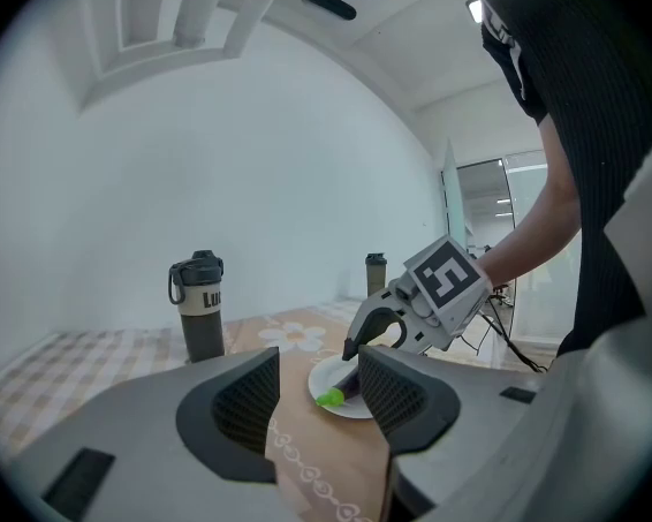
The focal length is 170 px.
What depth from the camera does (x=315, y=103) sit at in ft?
2.344

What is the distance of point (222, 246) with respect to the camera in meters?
0.506

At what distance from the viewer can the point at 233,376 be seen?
6.7 centimetres

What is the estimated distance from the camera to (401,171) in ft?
4.104

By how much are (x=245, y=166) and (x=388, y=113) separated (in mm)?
1417

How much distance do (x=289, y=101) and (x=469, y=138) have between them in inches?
99.14

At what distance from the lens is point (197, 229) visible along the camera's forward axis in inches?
17.92

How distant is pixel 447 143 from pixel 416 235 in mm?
1563

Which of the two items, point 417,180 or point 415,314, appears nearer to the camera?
point 415,314

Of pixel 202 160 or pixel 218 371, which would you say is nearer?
pixel 218 371

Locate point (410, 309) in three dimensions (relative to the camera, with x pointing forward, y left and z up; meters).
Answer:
(0.196, -0.103, -0.059)

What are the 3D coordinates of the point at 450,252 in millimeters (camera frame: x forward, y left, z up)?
(155, -127, 8)

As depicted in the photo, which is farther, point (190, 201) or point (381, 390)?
point (190, 201)

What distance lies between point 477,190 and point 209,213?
3296 mm

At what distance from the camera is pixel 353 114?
89.5 cm

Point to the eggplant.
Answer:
(333, 394)

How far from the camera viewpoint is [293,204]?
2.173ft

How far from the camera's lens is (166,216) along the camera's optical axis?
0.395 metres
